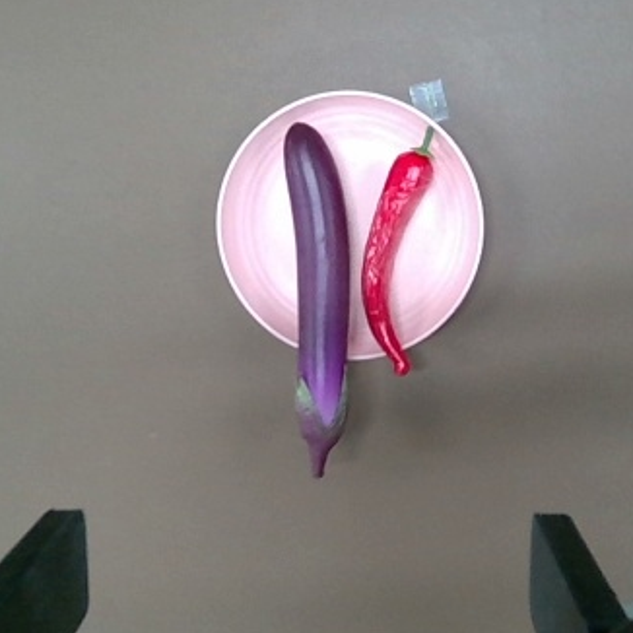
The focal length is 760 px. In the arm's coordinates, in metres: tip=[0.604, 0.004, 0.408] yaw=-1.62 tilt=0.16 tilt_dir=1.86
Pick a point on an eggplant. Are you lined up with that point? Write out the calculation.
Eggplant: at (317, 199)
Spot straight below the gripper: (429, 251)
Offset right in the image ≈ -0.075 m
Offset up in the image ≈ 0.042 m
Image right, in the arm's axes = (cos(yaw), sin(yaw)) = (cos(-1.62), sin(-1.62)) = (-0.049, -0.999)
Image up, in the arm's axes = (-sin(yaw), cos(yaw)) = (0.999, -0.049)
Move = offset right · image right + offset up · image up = -0.075 · (-0.049, -0.999) + 0.042 · (0.999, -0.049) = (0.046, 0.073) m
New position = tip + move = (0.604, 0.004) + (0.046, 0.073) = (0.650, 0.077) m
Length of the move = √(0.046² + 0.073²) = 0.086 m
Lined up (within 0.02 m)? 0.086 ≥ 0.02, so no
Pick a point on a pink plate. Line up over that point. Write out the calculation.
Pink plate: at (367, 129)
Spot straight below the gripper: (429, 251)
Offset right in the image ≈ -0.045 m
Offset up in the image ≈ 0.091 m
Image right, in the arm's axes = (cos(yaw), sin(yaw)) = (cos(-1.62), sin(-1.62)) = (-0.049, -0.999)
Image up, in the arm's axes = (-sin(yaw), cos(yaw)) = (0.999, -0.049)
Move = offset right · image right + offset up · image up = -0.045 · (-0.049, -0.999) + 0.091 · (0.999, -0.049) = (0.093, 0.040) m
New position = tip + move = (0.604, 0.004) + (0.093, 0.040) = (0.697, 0.044) m
Length of the move = √(0.093² + 0.040²) = 0.101 m
Already lined up (within 0.02 m)? 0.101 ≥ 0.02, so no
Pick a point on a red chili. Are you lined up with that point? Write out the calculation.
Red chili: at (412, 169)
Spot straight below the gripper: (429, 251)
Offset right in the image ≈ -0.010 m
Offset up in the image ≈ 0.062 m
Image right, in the arm's axes = (cos(yaw), sin(yaw)) = (cos(-1.62), sin(-1.62)) = (-0.049, -0.999)
Image up, in the arm's axes = (-sin(yaw), cos(yaw)) = (0.999, -0.049)
Move = offset right · image right + offset up · image up = -0.010 · (-0.049, -0.999) + 0.062 · (0.999, -0.049) = (0.062, 0.007) m
New position = tip + move = (0.604, 0.004) + (0.062, 0.007) = (0.666, 0.011) m
Length of the move = √(0.062² + 0.007²) = 0.062 m
Lined up (within 0.02 m)? 0.062 ≥ 0.02, so no
